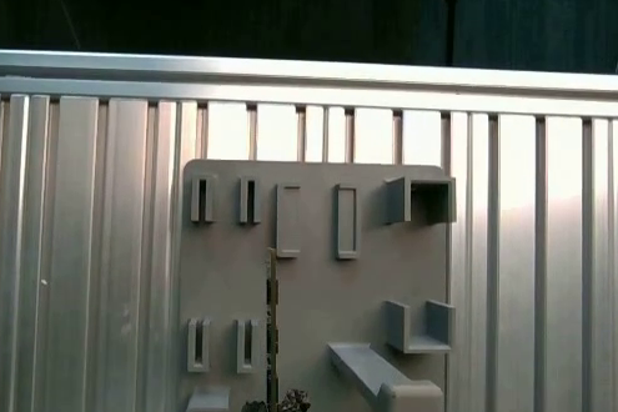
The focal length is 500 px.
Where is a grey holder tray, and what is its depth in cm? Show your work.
Pixel: (316, 285)
Edge pixels: (179, 304), (451, 307)
Span in pixels = √((451 - 179)² + (307 - 304)²) = 272 px
Actual span ≈ 19.9 cm
Depth = focal length · actual span / span in pixels = 500 · 19.9 / 272 = 36.6 cm
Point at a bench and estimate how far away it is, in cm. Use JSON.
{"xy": [66, 285], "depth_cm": 38.3}
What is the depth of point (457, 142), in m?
0.398
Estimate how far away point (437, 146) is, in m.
0.398
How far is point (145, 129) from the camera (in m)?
0.391
